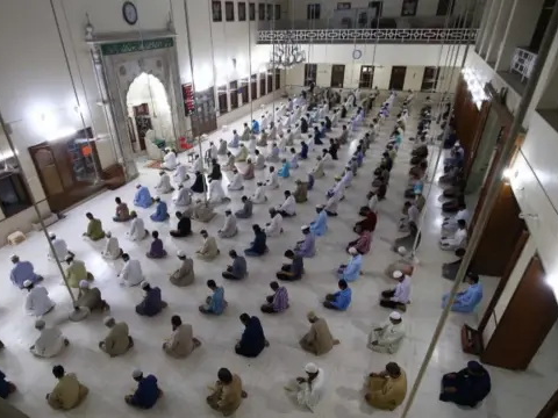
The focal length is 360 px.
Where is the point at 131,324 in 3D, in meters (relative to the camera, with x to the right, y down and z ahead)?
(-2.62, 2.05, 6.24)

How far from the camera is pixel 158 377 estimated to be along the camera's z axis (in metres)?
5.38

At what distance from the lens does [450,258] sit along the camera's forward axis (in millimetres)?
8264

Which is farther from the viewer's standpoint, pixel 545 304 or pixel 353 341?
pixel 353 341

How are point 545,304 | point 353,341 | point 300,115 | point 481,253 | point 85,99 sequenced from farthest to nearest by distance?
point 300,115, point 85,99, point 481,253, point 353,341, point 545,304

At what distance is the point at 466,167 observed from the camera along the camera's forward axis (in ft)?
37.5

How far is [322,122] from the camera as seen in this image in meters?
16.0

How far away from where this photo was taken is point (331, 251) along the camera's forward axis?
8.29 metres

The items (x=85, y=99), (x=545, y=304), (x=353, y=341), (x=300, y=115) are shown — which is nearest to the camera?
(x=545, y=304)

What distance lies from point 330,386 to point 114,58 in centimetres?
1036

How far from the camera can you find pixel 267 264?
7.83 m

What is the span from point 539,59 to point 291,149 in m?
12.7

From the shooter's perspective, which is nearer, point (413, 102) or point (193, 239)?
point (193, 239)

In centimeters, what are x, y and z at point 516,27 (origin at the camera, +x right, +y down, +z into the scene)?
(567, -438, 935)

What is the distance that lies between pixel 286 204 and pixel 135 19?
763 cm

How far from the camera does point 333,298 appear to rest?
264 inches

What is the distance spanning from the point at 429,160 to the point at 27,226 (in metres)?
12.5

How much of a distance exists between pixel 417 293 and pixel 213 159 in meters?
7.52

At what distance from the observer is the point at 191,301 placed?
6801 mm

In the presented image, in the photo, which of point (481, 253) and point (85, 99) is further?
point (85, 99)

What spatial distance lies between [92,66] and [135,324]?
24.9 feet

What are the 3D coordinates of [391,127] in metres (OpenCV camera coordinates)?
(4.91, -3.63, 16.68)

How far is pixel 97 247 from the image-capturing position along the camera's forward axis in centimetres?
825
